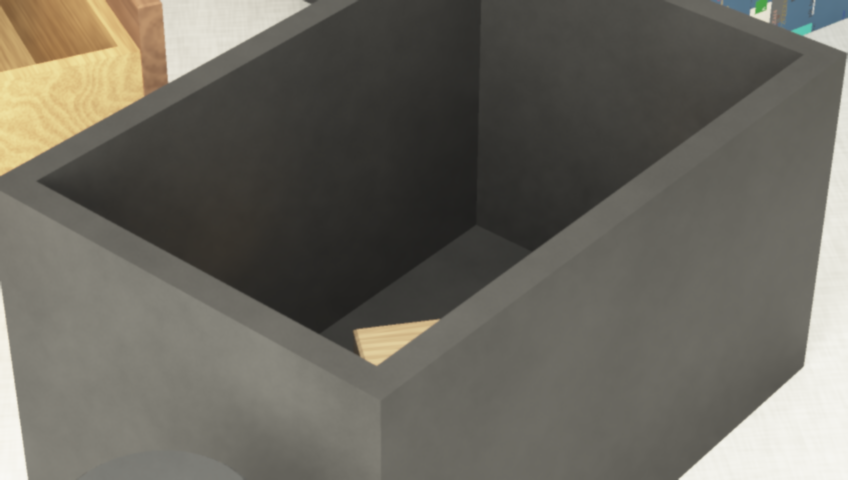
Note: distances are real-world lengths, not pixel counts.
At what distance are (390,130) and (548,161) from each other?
85 millimetres

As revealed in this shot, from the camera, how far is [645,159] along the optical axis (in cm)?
98.6

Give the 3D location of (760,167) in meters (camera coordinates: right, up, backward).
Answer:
(0.138, 0.030, -0.876)

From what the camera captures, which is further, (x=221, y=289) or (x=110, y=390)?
(x=110, y=390)

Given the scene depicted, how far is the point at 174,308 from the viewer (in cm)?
77.0

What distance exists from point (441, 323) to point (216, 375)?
0.087 metres

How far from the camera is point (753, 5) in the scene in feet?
3.963

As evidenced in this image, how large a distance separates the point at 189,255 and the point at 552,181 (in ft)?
0.680

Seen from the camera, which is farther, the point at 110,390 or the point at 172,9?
the point at 172,9

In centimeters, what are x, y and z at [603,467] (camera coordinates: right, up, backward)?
(7.3, -9.3, -86.9)

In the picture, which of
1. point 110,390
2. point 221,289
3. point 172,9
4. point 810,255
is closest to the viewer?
point 221,289

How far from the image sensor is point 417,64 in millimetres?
989

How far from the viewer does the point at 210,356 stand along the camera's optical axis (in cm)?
76.8

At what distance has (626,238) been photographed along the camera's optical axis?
80.6 cm

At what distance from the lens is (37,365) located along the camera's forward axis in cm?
85.5

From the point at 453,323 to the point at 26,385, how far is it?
213 mm

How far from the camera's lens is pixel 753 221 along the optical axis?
2.922 ft

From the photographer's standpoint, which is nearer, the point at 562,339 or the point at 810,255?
the point at 562,339

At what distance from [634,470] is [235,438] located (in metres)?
0.194

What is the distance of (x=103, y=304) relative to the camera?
2.626 ft

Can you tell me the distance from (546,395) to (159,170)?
7.49 inches

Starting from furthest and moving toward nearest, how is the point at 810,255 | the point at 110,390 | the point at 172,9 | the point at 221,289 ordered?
the point at 172,9
the point at 810,255
the point at 110,390
the point at 221,289

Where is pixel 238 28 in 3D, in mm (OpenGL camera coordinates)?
(-109, 124, -1253)
